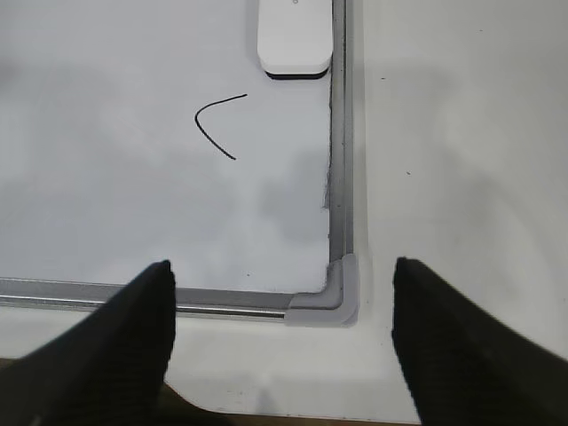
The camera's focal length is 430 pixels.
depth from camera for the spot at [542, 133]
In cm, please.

36.5

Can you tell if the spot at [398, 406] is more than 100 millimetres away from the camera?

yes

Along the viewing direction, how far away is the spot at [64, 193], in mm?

329

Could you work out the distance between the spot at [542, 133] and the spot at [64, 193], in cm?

38.5

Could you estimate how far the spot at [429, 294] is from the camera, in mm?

95

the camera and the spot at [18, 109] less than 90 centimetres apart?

yes

